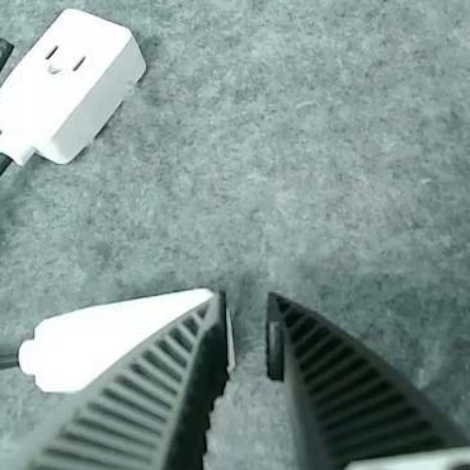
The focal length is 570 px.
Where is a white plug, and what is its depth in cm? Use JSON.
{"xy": [60, 95], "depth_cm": 18.7}
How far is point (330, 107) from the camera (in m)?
0.200
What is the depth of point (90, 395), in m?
0.096
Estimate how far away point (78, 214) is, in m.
0.195
